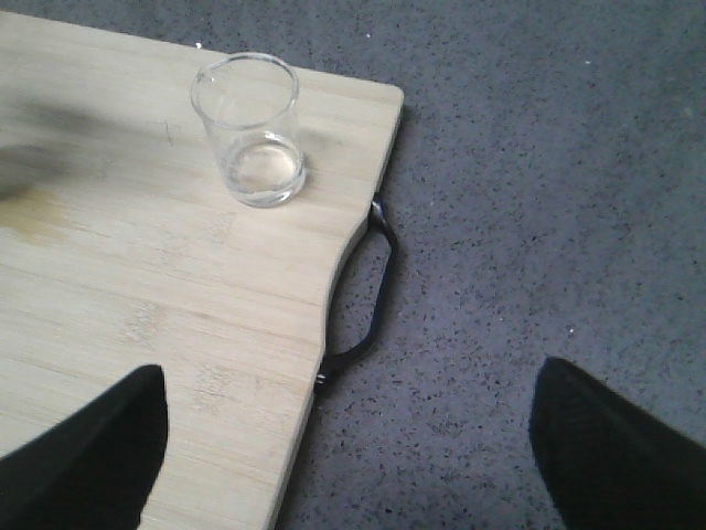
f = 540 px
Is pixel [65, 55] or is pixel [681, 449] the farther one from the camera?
pixel [65, 55]

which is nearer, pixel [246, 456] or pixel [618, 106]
pixel [246, 456]

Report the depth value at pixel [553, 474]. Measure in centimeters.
10.9

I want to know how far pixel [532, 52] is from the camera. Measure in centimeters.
38.5

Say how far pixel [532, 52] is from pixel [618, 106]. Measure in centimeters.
7.2

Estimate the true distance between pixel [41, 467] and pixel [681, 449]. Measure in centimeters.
9.2

